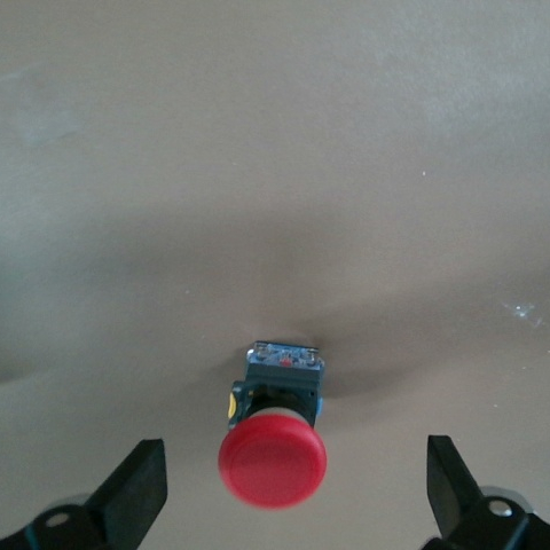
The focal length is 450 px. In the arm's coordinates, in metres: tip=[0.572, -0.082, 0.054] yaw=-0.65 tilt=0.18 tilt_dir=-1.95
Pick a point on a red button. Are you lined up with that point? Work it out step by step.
Red button: at (272, 460)
Where the gripper would land: (298, 447)
Offset right in the picture: about -0.010 m
Offset up in the picture: about 0.003 m
Picture right, in the arm's axes = (cos(yaw), sin(yaw)) = (cos(-0.65), sin(-0.65)) = (0.796, -0.605)
Picture up, in the arm's axes = (-sin(yaw), cos(yaw)) = (0.605, 0.796)
Move = offset right * picture right + offset up * picture up = -0.010 * (0.796, -0.605) + 0.003 * (0.605, 0.796) = (-0.006, 0.008) m
Goal = tip + move = (0.572, -0.082) + (-0.006, 0.008) = (0.566, -0.074) m
Distance to move = sqrt((-0.006)^2 + 0.008^2) = 0.010 m
Lined up (within 0.02 m)? 0.010 < 0.02, so yes
